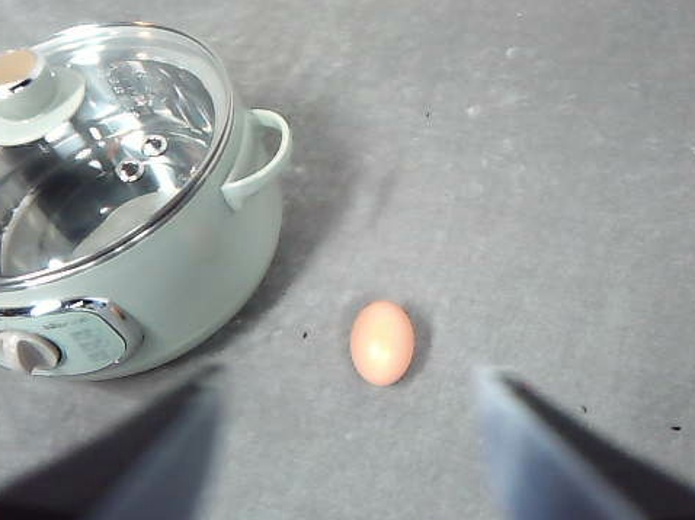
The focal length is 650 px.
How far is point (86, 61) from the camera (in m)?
0.482
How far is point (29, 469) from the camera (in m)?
0.444
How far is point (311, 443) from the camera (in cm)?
42.3
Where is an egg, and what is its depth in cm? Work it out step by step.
Location: (384, 340)
Endpoints: (383, 301), (383, 385)
Size in pixels = 385 − 301 = 84 px
Real size ≈ 5.6 cm
Distance from the camera = focal length × real size / size in pixels = 650 × 5.6 / 84 = 43.3 cm
